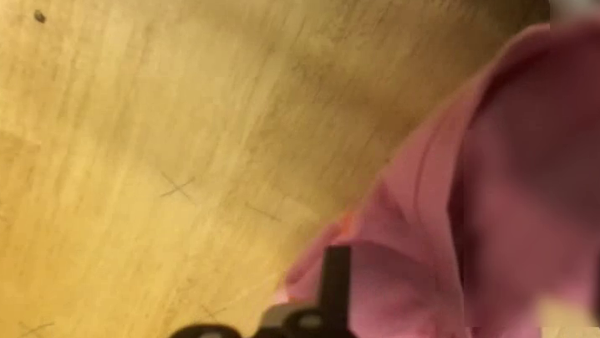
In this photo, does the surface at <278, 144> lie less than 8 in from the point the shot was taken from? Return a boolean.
False

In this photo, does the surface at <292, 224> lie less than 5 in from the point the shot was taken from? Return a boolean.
False

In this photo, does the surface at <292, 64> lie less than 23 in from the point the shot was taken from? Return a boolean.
True

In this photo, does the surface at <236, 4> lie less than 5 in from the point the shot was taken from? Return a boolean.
False

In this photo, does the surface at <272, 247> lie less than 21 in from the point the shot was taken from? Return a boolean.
True

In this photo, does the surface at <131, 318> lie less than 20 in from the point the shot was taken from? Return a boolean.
True

